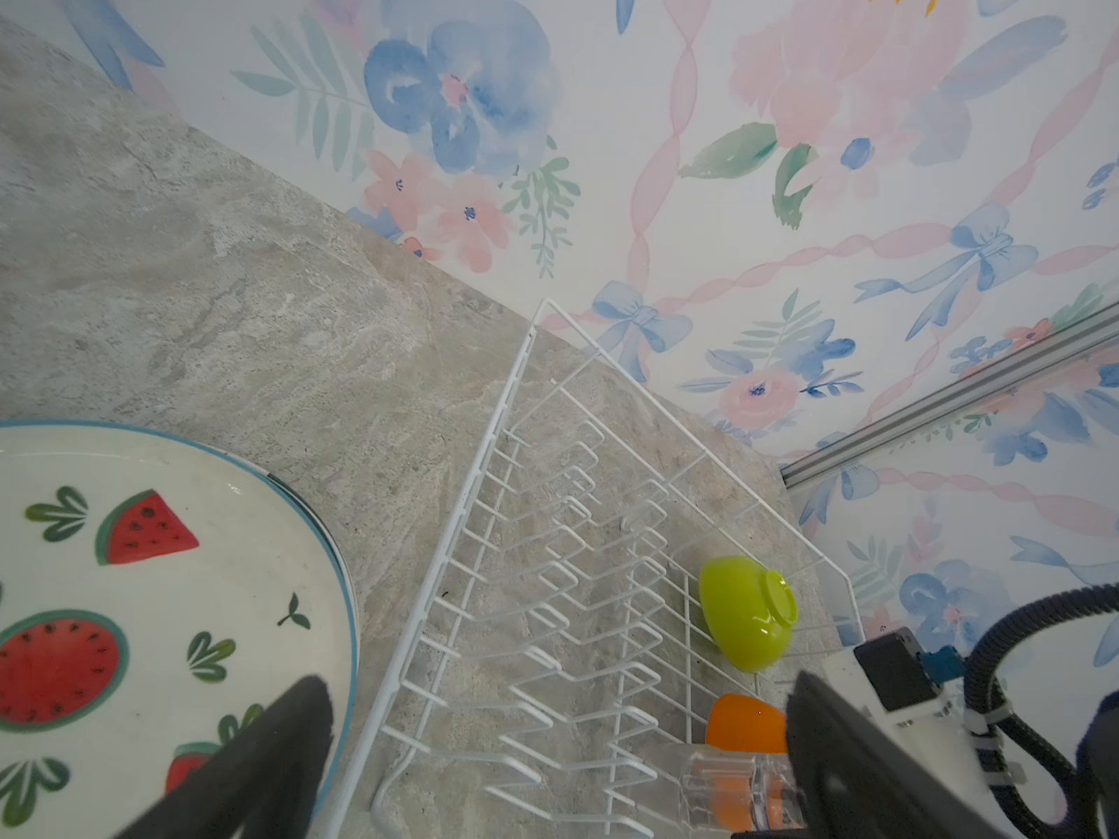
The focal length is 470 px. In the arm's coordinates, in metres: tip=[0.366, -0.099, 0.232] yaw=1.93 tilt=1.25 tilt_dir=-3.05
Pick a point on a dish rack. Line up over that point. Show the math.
Dish rack: at (559, 674)
Where the gripper would land: (358, 762)
Error right in the picture ≈ 0.162 m
Error up in the picture ≈ 0.067 m
Picture right, in the arm's axes = (cos(yaw), sin(yaw)) = (cos(1.93), sin(1.93)) = (-0.352, 0.936)
Picture up, in the arm's axes = (-sin(yaw), cos(yaw)) = (-0.936, -0.352)
Move = error right * picture right + error up * picture up = 0.162 * (-0.352, 0.936) + 0.067 * (-0.936, -0.352) = (-0.120, 0.128) m
Goal = tip + move = (0.366, -0.099) + (-0.120, 0.128) = (0.246, 0.029) m
Length of the move = sqrt((-0.120)^2 + 0.128^2) = 0.175 m
Lined up to begin with (within 0.02 m)? 0.175 >= 0.02, so no
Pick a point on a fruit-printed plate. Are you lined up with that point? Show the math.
Fruit-printed plate: at (125, 589)
Where the gripper would land: (358, 762)
Error right in the picture ≈ -0.086 m
Error up in the picture ≈ 0.060 m
Picture right, in the arm's axes = (cos(yaw), sin(yaw)) = (cos(1.93), sin(1.93)) = (-0.352, 0.936)
Picture up, in the arm's axes = (-sin(yaw), cos(yaw)) = (-0.936, -0.352)
Move = error right * picture right + error up * picture up = -0.086 * (-0.352, 0.936) + 0.060 * (-0.936, -0.352) = (-0.026, -0.102) m
Goal = tip + move = (0.366, -0.099) + (-0.026, -0.102) = (0.340, -0.201) m
Length of the move = sqrt((-0.026)^2 + (-0.102)^2) = 0.105 m
Lined up (within 0.02 m)? 0.105 >= 0.02, so no
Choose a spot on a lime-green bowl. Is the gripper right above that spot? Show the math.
Lime-green bowl: at (750, 607)
Where the gripper would land: (358, 762)
Error right in the picture ≈ 0.363 m
Error up in the picture ≈ 0.145 m
Picture right, in the arm's axes = (cos(yaw), sin(yaw)) = (cos(1.93), sin(1.93)) = (-0.352, 0.936)
Picture up, in the arm's axes = (-sin(yaw), cos(yaw)) = (-0.936, -0.352)
Move = error right * picture right + error up * picture up = 0.363 * (-0.352, 0.936) + 0.145 * (-0.936, -0.352) = (-0.263, 0.289) m
Goal = tip + move = (0.366, -0.099) + (-0.263, 0.289) = (0.103, 0.190) m
Length of the move = sqrt((-0.263)^2 + 0.289^2) = 0.391 m
Lined up (within 0.02 m)? 0.391 >= 0.02, so no
